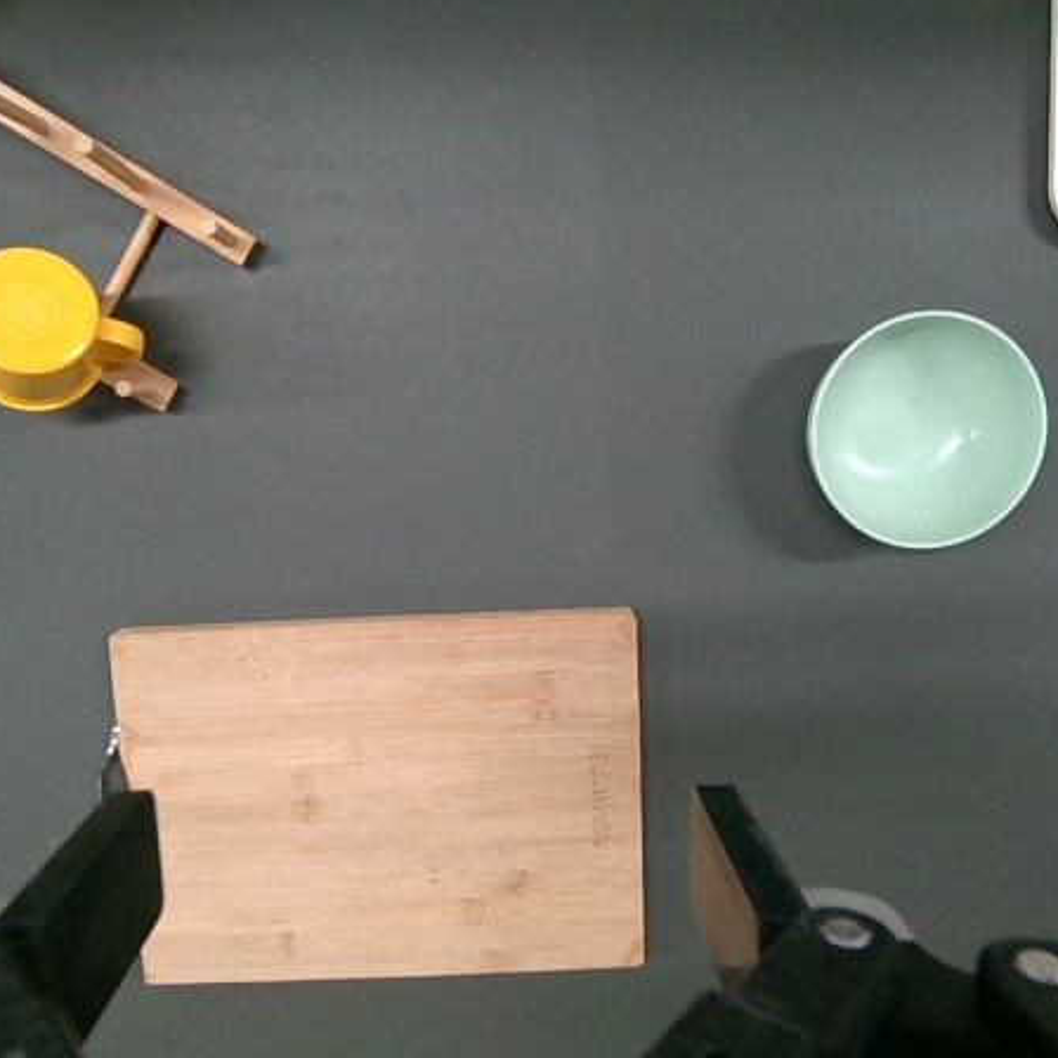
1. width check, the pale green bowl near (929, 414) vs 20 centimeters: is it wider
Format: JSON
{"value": false}
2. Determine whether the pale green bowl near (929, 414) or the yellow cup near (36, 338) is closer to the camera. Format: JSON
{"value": "yellow cup"}
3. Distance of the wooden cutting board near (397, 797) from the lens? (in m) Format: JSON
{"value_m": 0.586}
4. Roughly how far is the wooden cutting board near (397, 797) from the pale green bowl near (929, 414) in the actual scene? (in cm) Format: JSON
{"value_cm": 41.0}
